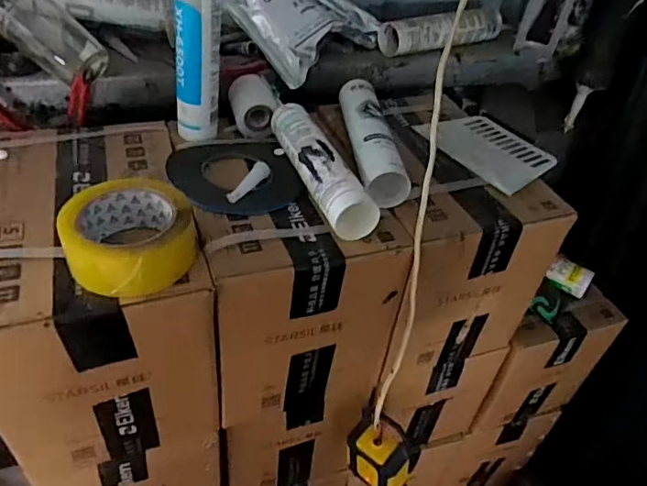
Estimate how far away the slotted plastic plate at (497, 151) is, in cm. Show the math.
Edges: (439, 122), (536, 179)
True span ≈ 14.6 cm
Apparent span = √((536 − 439)² + (179 − 122)²) = 113 px
Focal length ≈ 510 px
Distance from the camera = focal length × true span ÷ apparent span = 510 × 14.6 ÷ 113 = 65.9 cm
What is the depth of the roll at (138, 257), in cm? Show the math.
Edges: (58, 238), (198, 238)
True span ≈ 12.4 cm
Apparent span = 198 − 58 = 140 px
Distance from the camera = focal length × true span ÷ apparent span = 510 × 12.4 ÷ 140 = 45.2 cm
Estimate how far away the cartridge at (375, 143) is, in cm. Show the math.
Edges: (348, 81), (395, 206)
True span ≈ 16.0 cm
Apparent span = √((395 − 348)² + (206 − 81)²) = 134 px
Distance from the camera = focal length × true span ÷ apparent span = 510 × 16.0 ÷ 134 = 60.9 cm
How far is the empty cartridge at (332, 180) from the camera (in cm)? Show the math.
Edges: (277, 107), (367, 235)
True span ≈ 17.5 cm
Apparent span = √((367 − 277)² + (235 − 107)²) = 156 px
Distance from the camera = focal length × true span ÷ apparent span = 510 × 17.5 ÷ 156 = 57.2 cm
